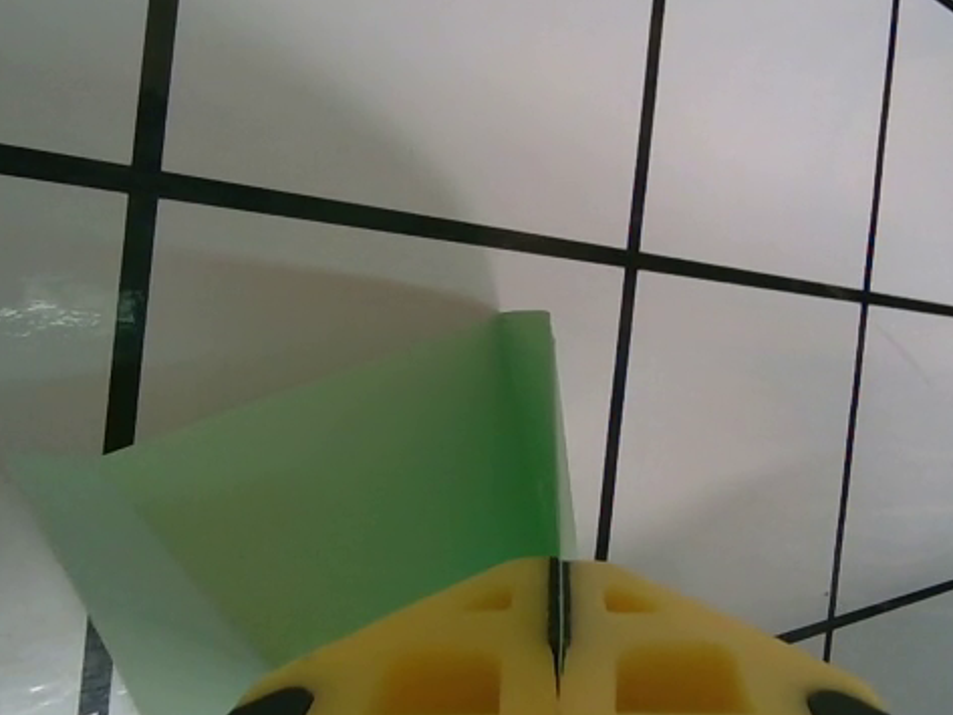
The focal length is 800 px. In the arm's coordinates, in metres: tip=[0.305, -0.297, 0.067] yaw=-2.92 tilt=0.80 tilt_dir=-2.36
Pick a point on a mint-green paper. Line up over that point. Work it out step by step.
Mint-green paper: at (226, 546)
Where the gripper would land: (341, 491)
Gap right in the picture ≈ -0.020 m
Gap up in the picture ≈ -0.005 m
Picture right, in the arm's axes = (cos(yaw), sin(yaw)) = (cos(-2.92), sin(-2.92)) = (-0.976, -0.220)
Picture up, in the arm's axes = (-sin(yaw), cos(yaw)) = (0.220, -0.976)
Move = gap right × picture right + gap up × picture up = -0.020 × (-0.976, -0.220) + (-0.005) × (0.220, -0.976) = (0.018, 0.009) m
Target = tip + move = (0.305, -0.297) + (0.018, 0.009) = (0.323, -0.288) m
Distance to move = √(0.018² + 0.009²) = 0.02012 m
Lined up to begin with (within 0.02 m)? 0.02012 ≥ 0.02, so no
